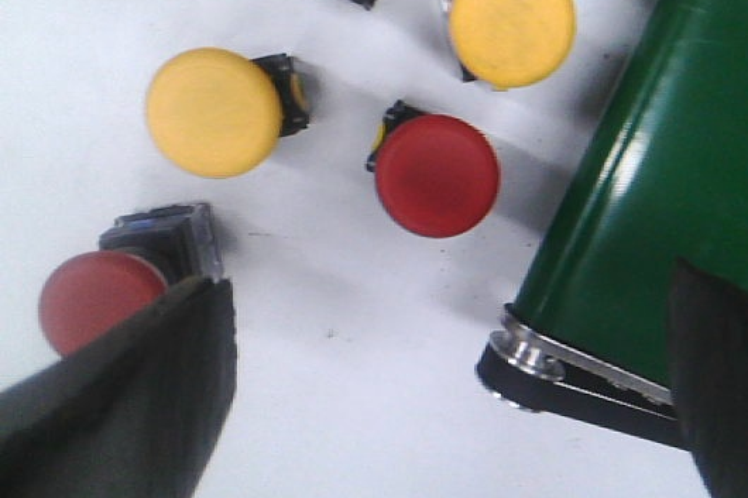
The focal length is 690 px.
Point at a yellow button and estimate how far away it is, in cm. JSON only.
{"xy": [215, 112], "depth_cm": 20.0}
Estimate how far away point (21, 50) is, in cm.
26.4
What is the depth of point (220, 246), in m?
0.282
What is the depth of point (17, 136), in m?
0.269
